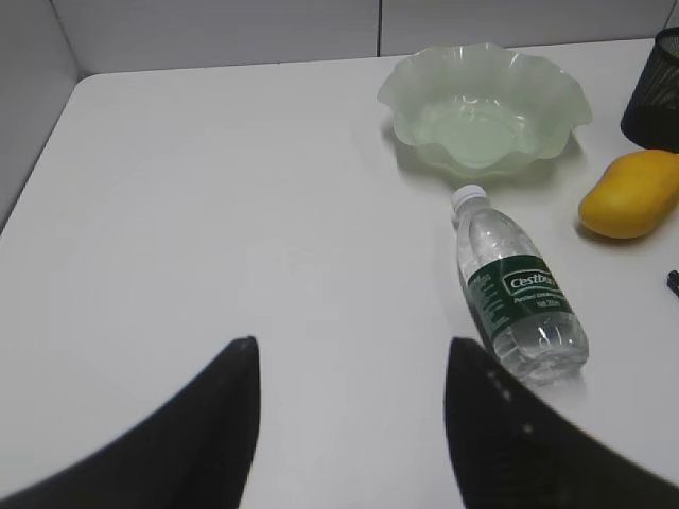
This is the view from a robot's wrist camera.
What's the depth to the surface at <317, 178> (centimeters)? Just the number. 54.0
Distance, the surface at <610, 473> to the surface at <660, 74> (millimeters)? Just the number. 556
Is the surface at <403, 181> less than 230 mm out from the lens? no
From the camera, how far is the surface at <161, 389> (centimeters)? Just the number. 38.1
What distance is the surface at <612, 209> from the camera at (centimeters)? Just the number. 44.2
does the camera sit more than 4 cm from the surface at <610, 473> yes
